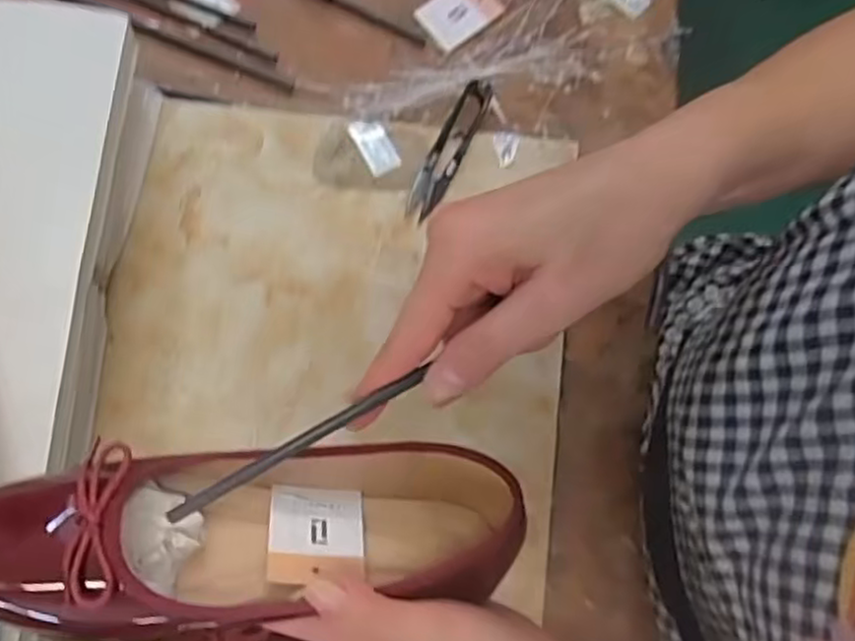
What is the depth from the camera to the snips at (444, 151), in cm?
46.2
